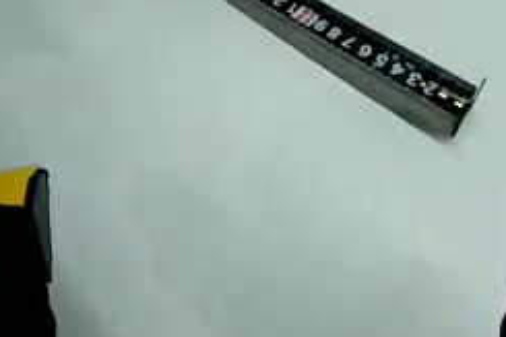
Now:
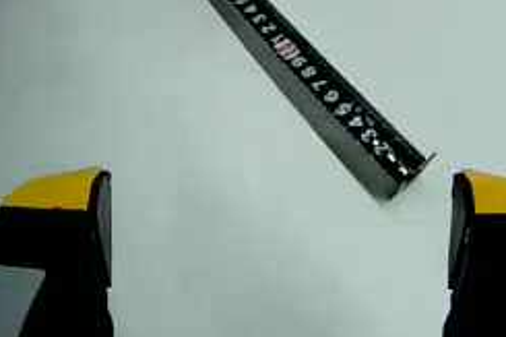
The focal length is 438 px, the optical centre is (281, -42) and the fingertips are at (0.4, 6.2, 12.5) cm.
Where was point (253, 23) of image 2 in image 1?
[262, 0]
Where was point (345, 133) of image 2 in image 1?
[391, 82]
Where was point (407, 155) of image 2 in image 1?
[457, 89]
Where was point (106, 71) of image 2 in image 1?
[120, 82]
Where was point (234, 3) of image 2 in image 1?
out of view
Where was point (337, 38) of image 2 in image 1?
out of view
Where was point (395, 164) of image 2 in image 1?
[449, 100]
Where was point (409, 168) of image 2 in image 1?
[464, 100]
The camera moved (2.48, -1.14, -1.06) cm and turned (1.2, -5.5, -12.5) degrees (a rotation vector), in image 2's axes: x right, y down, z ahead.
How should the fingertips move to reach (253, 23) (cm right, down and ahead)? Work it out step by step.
Match in image 1: (262, 0)
Lens distortion: small
With the camera's turn undone = (262, 0) rotated by (-1.2, 5.5, 12.5) degrees = (294, 9)
Parallax in x = 294 - 253 = 41 px
Pixels from centre = 294 - 281 = 13 px
Depth = (focal length × move right - pixels from centre × move ahead) / parallax = (438 × 2.48 - 13 × (-1.06)) / 41 = (1086.24 - (-13.78)) / 41 = 1100.02 / 41 = 26.8 cm
Right of the camera = (x - centre x) × depth / focal length = (253 - 281) × 26.8 / 438 = -1.7 cm
Down from the camera = (y - centre y) × depth / focal length = (23 - (-42)) × 26.8 / 438 = 4.0 cm
From the fingertips = (right, down, depth) - fingertips = (-1.7, 4.0, 26.8) - (0.4, 6.2, 12.5) = (-2.1, -2.2, 14.3) cm
Is that point where the fingertips would close? no
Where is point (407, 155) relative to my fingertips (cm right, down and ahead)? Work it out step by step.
Match in image 1: (457, 89)
Lens distortion: large, but it mostly cancels out here
With the camera's turn undone = (457, 89) rotated by (-1.2, 5.5, 12.5) degrees = (473, 146)
Parallax in x = 473 - 407 = 66 px
Pixels from centre = 473 - 281 = 192 px
Depth = (focal length × move right - pixels from centre × move ahead) / parallax = (438 × 2.48 - 192 × (-1.06)) / 66 = (1086.24 - (-203.52)) / 66 = 1289.76 / 66 = 19.5 cm
Right of the camera ≈ 6.2 cm
Down from the camera ≈ 9.7 cm
From the fingertips = (right, down, depth) - fingertips = (6.2, 9.7, 19.5) - (0.4, 6.2, 12.5) = (5.8, 3.5, 7.0) cm
Is that point where the fingertips would close? no
